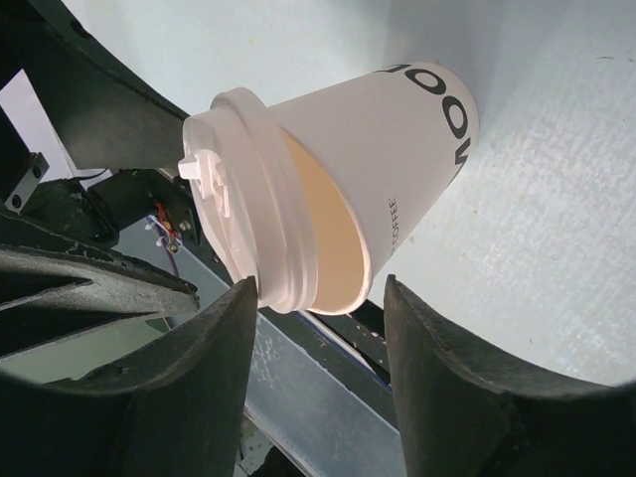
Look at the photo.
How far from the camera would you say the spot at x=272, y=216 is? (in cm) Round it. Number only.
13

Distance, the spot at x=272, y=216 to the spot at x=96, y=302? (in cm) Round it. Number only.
7

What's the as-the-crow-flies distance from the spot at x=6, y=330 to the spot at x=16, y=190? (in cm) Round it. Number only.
7

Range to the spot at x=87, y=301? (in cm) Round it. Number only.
15

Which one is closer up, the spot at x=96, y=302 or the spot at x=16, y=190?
spot at x=96, y=302

